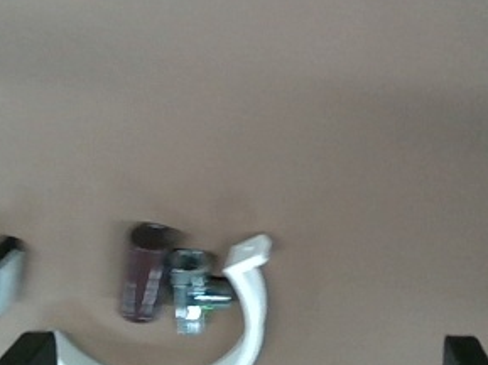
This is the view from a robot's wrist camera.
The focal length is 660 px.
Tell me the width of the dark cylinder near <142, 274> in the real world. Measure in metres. It measures about 0.029 metres.
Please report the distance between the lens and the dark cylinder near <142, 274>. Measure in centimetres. Roughly 41.2 centimetres.
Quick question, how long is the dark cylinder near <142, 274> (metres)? About 0.065 metres.
